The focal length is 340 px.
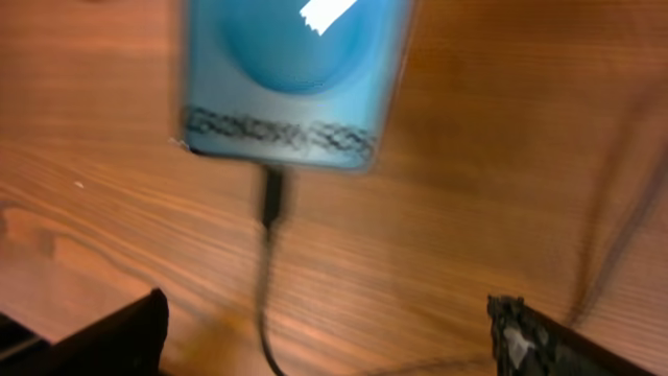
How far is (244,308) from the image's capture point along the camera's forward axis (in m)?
0.319

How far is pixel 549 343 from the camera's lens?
71 mm

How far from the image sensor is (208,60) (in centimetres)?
10.5

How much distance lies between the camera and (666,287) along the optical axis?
18.8 centimetres

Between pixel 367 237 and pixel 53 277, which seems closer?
pixel 367 237

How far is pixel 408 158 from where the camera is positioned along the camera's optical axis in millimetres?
236

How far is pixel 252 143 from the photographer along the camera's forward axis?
115 millimetres

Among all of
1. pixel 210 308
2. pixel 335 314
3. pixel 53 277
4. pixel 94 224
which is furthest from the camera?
pixel 53 277

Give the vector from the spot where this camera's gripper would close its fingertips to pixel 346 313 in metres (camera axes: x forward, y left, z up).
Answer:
(0.180, -0.013, -0.068)

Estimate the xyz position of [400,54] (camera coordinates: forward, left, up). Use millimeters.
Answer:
(229, -47, 89)

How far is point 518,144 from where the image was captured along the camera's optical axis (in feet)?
0.681

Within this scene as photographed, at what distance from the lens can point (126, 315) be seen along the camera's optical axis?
0.251ft

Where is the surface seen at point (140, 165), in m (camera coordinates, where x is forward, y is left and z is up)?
(0.351, 0.198, 0.022)

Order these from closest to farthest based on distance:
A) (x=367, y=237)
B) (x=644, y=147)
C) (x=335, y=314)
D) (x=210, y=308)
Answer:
(x=644, y=147) → (x=367, y=237) → (x=335, y=314) → (x=210, y=308)

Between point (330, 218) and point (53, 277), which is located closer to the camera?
point (330, 218)

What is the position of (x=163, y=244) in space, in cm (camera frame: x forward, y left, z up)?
(35.3, 17.5, -6.1)

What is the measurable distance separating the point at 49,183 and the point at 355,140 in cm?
47.9

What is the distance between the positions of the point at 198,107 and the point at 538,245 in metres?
0.210

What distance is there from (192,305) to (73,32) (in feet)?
1.057

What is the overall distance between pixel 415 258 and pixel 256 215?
0.140m

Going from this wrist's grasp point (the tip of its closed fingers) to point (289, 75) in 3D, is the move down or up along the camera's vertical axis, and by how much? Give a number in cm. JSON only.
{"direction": "up", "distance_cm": 7.0}

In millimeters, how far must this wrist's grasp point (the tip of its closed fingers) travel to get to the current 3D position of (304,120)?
60

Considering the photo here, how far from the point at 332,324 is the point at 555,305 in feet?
0.532

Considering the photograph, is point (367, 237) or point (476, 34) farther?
point (367, 237)

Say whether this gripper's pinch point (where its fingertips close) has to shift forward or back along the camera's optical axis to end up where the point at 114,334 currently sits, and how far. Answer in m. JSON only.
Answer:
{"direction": "back", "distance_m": 0.024}

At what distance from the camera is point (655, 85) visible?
17.8cm

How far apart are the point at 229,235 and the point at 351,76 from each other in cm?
24.2
